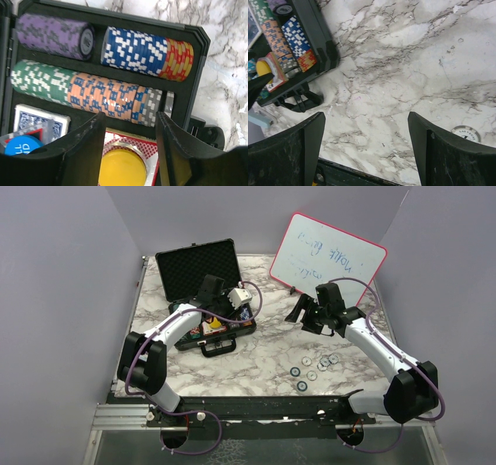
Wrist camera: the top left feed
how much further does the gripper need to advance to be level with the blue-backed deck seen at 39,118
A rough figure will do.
about 1 inch
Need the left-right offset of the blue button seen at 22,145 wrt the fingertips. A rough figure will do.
5 inches left
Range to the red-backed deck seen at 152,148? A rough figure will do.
about 7 inches
